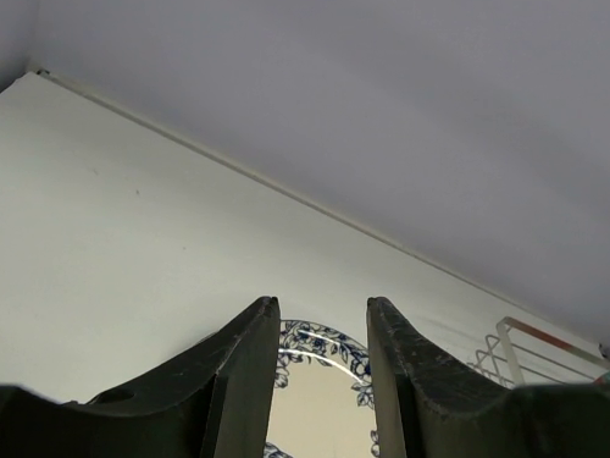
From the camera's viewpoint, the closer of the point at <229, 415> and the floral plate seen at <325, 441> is the point at <229, 415>.
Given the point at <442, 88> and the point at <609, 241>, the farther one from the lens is the point at <609, 241>.
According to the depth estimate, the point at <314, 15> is 61.0 cm from the camera.
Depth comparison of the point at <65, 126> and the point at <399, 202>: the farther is the point at <399, 202>.
